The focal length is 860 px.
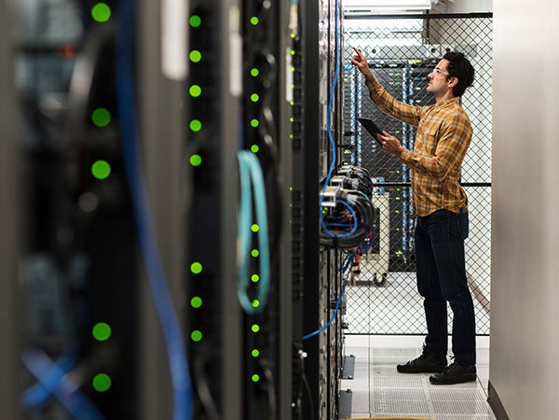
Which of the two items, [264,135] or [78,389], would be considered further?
[264,135]

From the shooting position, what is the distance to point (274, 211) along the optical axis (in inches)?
54.1

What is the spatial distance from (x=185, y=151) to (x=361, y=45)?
6.10m

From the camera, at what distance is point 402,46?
6899 mm

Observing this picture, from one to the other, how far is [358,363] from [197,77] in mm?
5086

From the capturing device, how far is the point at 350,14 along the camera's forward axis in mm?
6686

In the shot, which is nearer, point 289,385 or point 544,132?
point 289,385

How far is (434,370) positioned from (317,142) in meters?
3.82

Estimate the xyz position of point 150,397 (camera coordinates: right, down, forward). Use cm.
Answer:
(-10, 15, 70)

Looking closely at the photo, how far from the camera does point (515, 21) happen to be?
4.25 meters

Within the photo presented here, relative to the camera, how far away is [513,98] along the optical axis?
4.30m

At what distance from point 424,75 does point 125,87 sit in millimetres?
6514

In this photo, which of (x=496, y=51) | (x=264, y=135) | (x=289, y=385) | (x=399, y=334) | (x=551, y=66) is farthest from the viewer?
(x=399, y=334)

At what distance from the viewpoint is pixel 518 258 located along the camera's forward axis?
4099mm

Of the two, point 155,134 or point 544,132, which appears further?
point 544,132

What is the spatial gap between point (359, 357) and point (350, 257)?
85.5 inches

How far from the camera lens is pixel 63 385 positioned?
2.10 feet

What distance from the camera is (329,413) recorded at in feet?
11.1

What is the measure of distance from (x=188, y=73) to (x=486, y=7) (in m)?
8.25

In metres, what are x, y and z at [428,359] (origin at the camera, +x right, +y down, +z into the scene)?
(0.96, 0.97, 5.58)

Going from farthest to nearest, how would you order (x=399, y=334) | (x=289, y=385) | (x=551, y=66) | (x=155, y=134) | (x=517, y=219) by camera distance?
1. (x=399, y=334)
2. (x=517, y=219)
3. (x=551, y=66)
4. (x=289, y=385)
5. (x=155, y=134)

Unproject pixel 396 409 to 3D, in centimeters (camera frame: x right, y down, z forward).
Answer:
(65, 110, 477)

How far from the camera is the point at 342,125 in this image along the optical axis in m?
5.02
